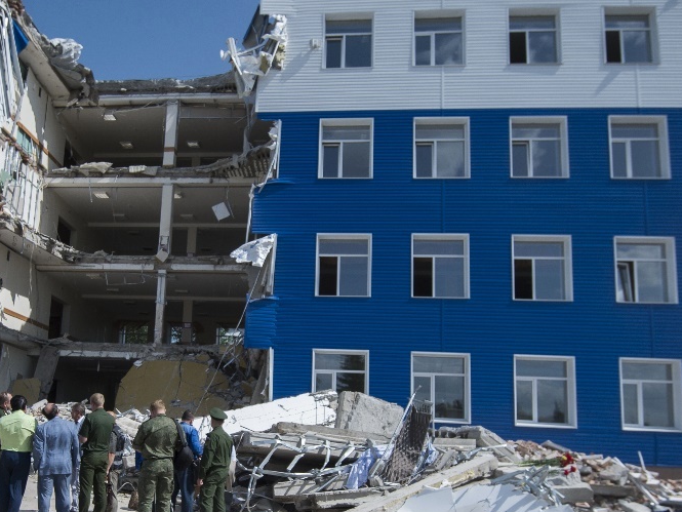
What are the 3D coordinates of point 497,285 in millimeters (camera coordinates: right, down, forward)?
(4662, 980, 23340)

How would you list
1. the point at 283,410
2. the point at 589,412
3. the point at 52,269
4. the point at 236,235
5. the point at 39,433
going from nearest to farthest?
the point at 39,433 → the point at 283,410 → the point at 589,412 → the point at 52,269 → the point at 236,235

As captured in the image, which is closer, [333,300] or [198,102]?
[333,300]

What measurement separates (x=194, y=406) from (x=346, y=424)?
8.38m

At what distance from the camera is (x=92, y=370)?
1280 inches

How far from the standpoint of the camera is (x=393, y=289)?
23255mm

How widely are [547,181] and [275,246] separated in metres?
8.63

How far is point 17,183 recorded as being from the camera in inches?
1036

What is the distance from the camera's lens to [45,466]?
8860 mm

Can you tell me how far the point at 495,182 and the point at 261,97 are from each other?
8.07 metres

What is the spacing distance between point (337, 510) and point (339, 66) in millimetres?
17578

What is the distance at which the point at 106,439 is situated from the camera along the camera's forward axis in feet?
30.9

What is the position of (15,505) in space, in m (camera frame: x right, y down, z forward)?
(-4.35, 3.33, 9.03)

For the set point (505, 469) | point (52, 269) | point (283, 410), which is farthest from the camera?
point (52, 269)

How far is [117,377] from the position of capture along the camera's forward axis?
32355 mm

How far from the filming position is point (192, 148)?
33001 mm

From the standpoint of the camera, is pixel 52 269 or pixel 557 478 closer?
pixel 557 478

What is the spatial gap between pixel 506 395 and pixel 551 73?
1044cm

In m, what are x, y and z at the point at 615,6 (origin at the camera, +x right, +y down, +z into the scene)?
(8.52, -7.79, 26.03)

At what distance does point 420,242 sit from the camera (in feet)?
78.2

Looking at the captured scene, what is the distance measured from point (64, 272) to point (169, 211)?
5.61 m

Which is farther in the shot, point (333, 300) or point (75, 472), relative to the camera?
point (333, 300)

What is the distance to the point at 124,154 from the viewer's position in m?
34.3
